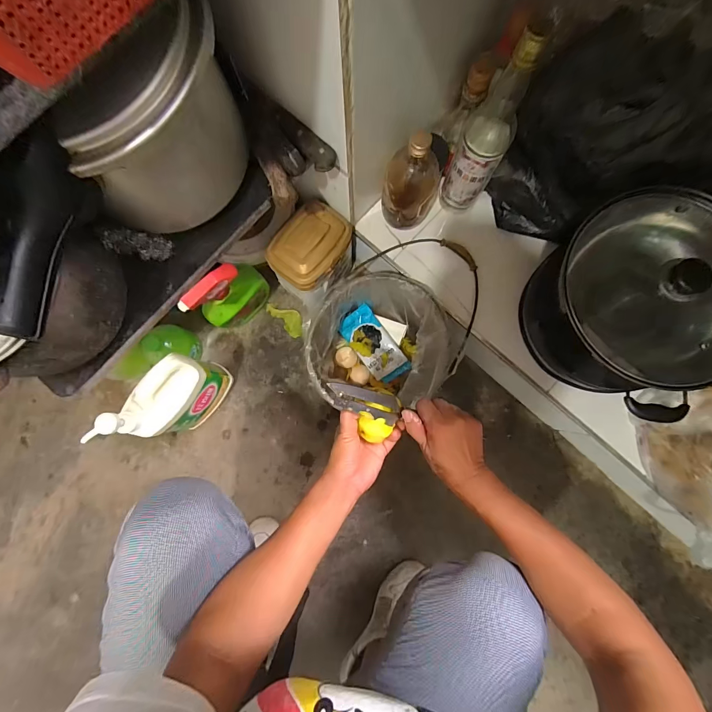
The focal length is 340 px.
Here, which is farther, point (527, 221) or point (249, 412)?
point (249, 412)

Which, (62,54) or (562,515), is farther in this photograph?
(562,515)

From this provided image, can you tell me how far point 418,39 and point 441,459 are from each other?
0.571m

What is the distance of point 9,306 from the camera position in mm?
272

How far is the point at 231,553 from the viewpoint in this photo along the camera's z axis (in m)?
0.365

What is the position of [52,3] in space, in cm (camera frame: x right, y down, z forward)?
(-14.2, -16.5, 15.8)

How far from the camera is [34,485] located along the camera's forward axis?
67.5 centimetres

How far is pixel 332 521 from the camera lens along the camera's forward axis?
38.8 centimetres

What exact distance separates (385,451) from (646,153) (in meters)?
0.528

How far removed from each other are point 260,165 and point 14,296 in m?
0.310

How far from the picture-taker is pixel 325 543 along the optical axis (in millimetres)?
379

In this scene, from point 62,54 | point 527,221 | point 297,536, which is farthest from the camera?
point 527,221

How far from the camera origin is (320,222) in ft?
1.861

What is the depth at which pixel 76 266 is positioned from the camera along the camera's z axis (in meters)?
0.346

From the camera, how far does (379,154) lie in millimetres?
588

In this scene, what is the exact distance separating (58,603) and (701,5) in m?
1.267

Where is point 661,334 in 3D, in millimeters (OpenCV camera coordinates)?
(457, -32, 504)

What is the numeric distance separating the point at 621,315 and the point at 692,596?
57.0cm

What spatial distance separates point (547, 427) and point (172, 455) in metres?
0.767

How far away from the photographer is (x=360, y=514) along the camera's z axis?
68.2 centimetres

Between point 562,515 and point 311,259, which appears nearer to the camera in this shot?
point 311,259

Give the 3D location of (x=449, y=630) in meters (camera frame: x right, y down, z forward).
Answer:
(0.100, 0.293, 0.360)

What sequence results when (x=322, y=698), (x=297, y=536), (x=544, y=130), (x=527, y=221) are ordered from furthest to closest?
1. (x=527, y=221)
2. (x=544, y=130)
3. (x=297, y=536)
4. (x=322, y=698)
